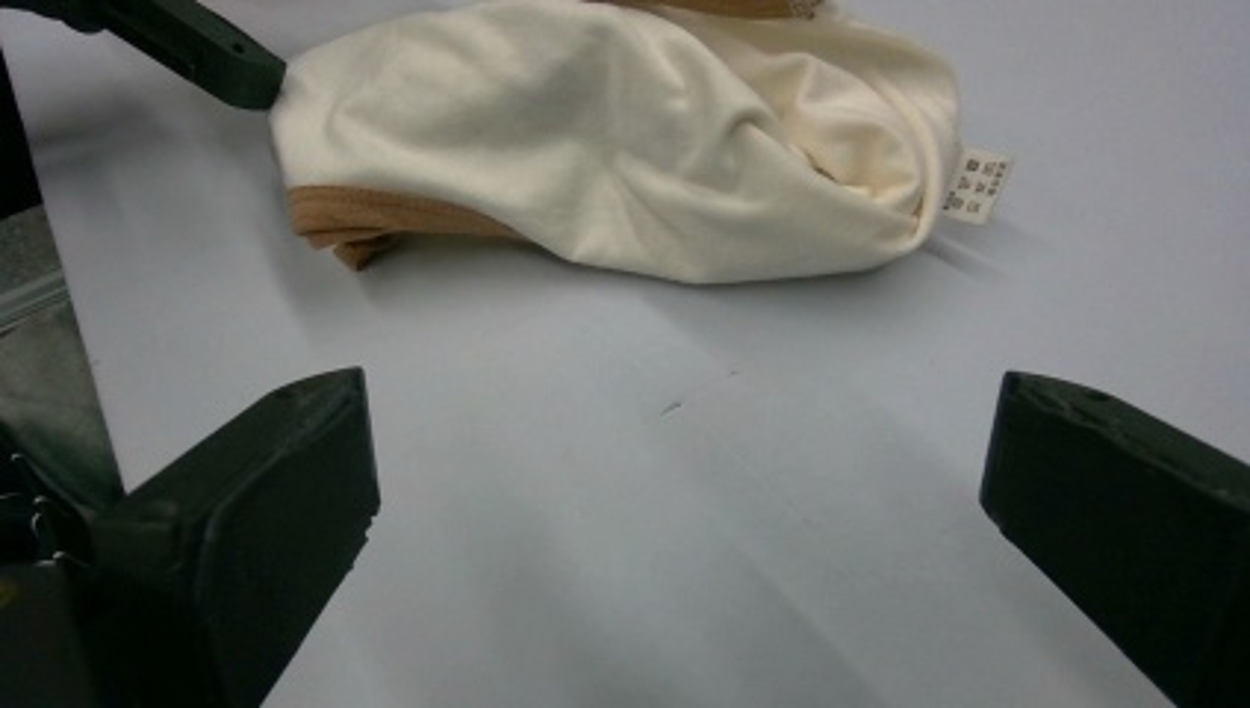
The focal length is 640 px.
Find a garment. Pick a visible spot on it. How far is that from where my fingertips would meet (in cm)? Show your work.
Where the fingertips would meet: at (674, 390), depth ≈ 11.2 cm
Garment: at (617, 146), depth ≈ 17.1 cm
Forward = object depth - fingertip depth = 17.1 - 11.2 = 5.9 cm
Right of the fingertips ≈ -1.1 cm
Down from the fingertips ≈ -6.2 cm
Total distance = √(forward² + right² + down²) = √(5.9² + (-1.1)² + (-6.2)²) = 8.6 cm
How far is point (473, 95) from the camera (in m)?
0.169
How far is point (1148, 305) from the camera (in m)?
0.174
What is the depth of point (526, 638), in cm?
13.2
